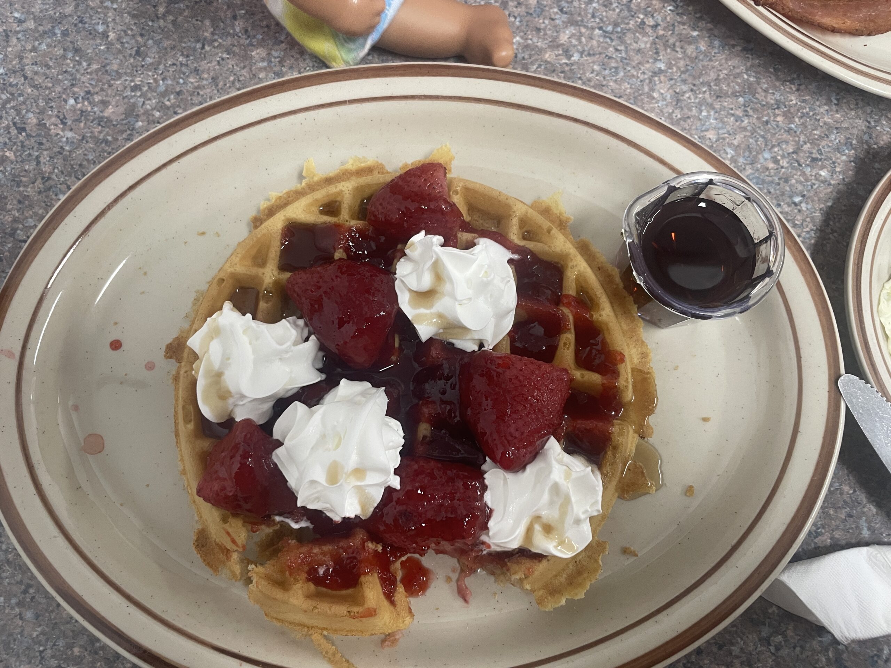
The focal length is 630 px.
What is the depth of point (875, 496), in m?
0.290
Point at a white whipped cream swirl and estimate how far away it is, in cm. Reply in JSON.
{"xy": [340, 451], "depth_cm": 20.6}
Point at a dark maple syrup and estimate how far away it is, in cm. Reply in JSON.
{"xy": [699, 252], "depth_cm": 24.9}
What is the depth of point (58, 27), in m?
0.317
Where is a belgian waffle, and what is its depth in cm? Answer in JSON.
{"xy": [276, 303], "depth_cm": 24.4}
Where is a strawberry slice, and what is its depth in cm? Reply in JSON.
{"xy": [431, 507], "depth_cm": 20.8}
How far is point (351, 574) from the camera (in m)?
0.222
